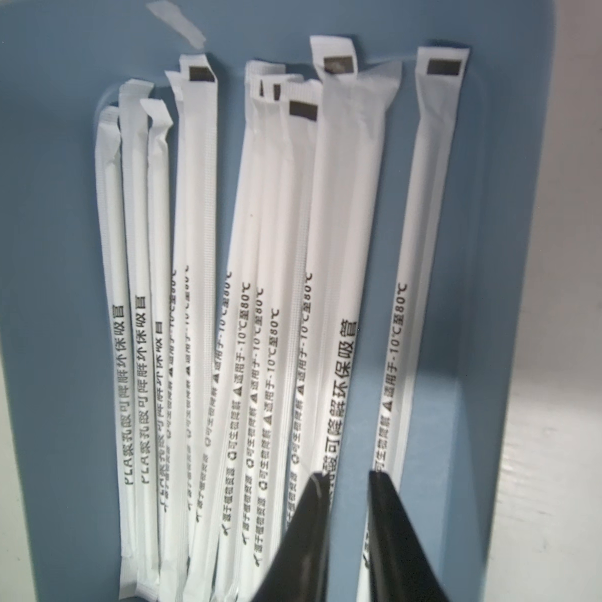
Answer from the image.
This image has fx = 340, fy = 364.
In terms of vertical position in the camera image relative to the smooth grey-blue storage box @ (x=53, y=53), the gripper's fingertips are further down.
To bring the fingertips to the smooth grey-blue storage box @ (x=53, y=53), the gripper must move 10.5 centimetres to the left, 10.8 centimetres up and 8.4 centimetres forward.
